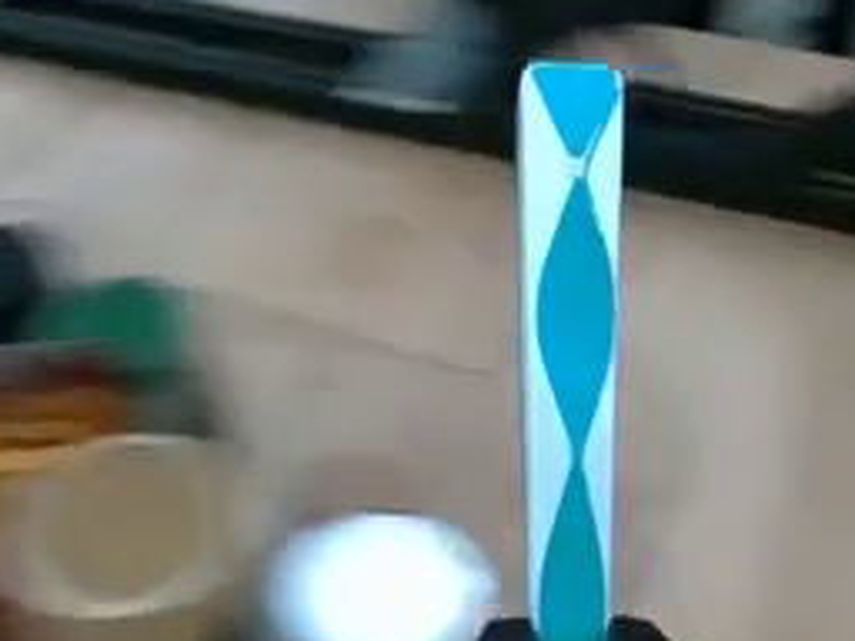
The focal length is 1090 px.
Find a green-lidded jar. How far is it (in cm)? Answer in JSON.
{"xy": [125, 312], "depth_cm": 32.6}
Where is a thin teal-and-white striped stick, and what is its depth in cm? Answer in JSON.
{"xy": [569, 121], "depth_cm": 9.3}
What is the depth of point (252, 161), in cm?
57.1
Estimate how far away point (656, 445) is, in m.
0.45
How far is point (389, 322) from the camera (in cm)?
49.4
